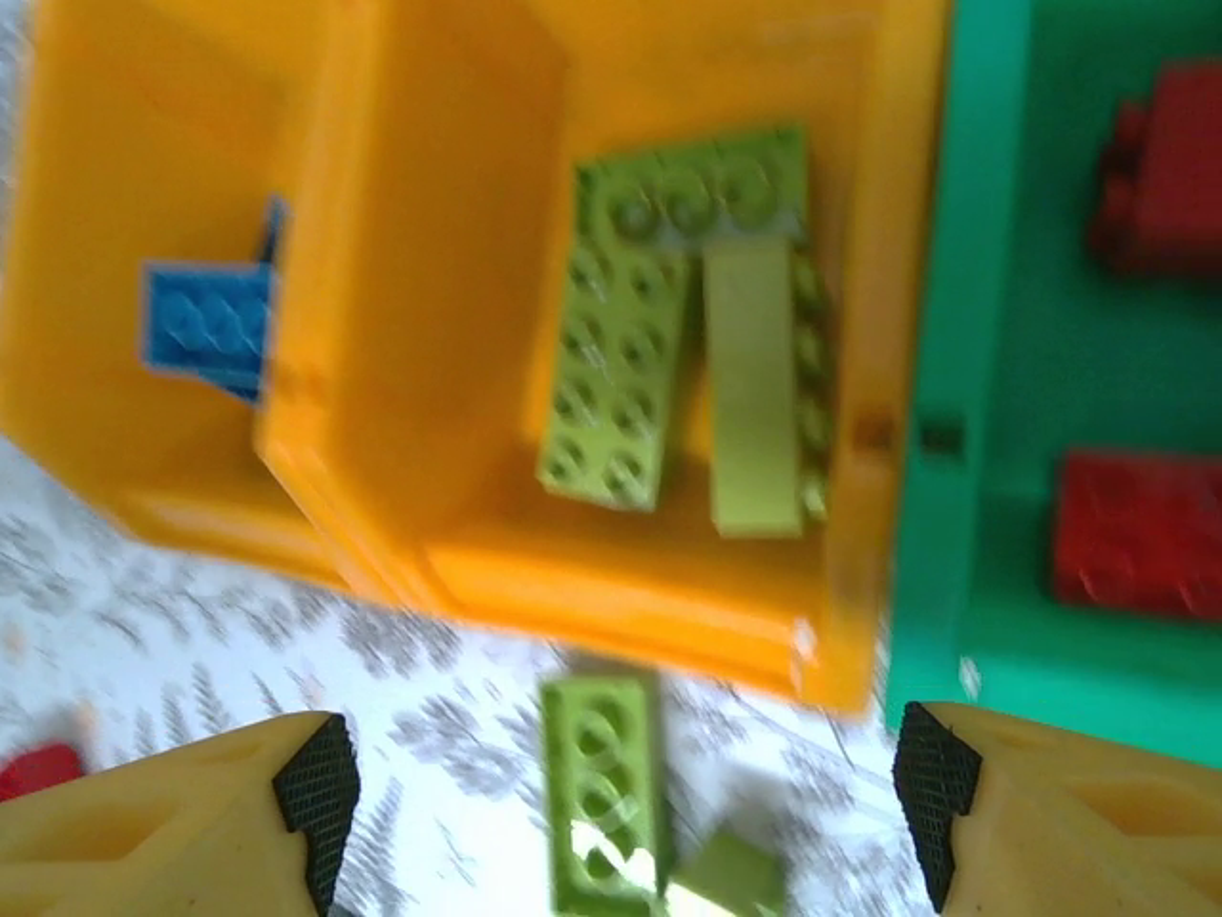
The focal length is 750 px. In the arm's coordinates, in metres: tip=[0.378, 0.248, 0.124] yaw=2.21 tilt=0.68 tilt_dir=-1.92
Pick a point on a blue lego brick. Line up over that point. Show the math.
Blue lego brick: pixel (205, 310)
Where the gripper would land: (757, 659)
Offset right in the image: about -0.155 m
Offset up in the image: about 0.095 m
Image right, in the arm's axes = (cos(yaw), sin(yaw)) = (cos(2.21), sin(2.21)) = (-0.597, 0.803)
Image up, in the arm's axes = (-sin(yaw), cos(yaw)) = (-0.803, -0.597)
Move = offset right * image right + offset up * image up = -0.155 * (-0.597, 0.803) + 0.095 * (-0.803, -0.597) = (0.016, -0.181) m
New position = tip + move = (0.378, 0.248) + (0.016, -0.181) = (0.394, 0.067) m
Distance to move = sqrt(0.016^2 + (-0.181)^2) = 0.182 m
Lined up already (within 0.02 m)? 0.182 >= 0.02, so no
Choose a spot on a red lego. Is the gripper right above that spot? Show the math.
Red lego: pixel (1156, 228)
Where the gripper would land: (757, 659)
Offset right in the image: about 0.078 m
Offset up in the image: about 0.082 m
Image right, in the arm's axes = (cos(yaw), sin(yaw)) = (cos(2.21), sin(2.21)) = (-0.597, 0.803)
Image up, in the arm's axes = (-sin(yaw), cos(yaw)) = (-0.803, -0.597)
Move = offset right * image right + offset up * image up = 0.078 * (-0.597, 0.803) + 0.082 * (-0.803, -0.597) = (-0.112, 0.014) m
New position = tip + move = (0.378, 0.248) + (-0.112, 0.014) = (0.266, 0.262) m
Distance to move = sqrt((-0.112)^2 + 0.014^2) = 0.113 m
Lined up (within 0.02 m)? 0.113 >= 0.02, so no
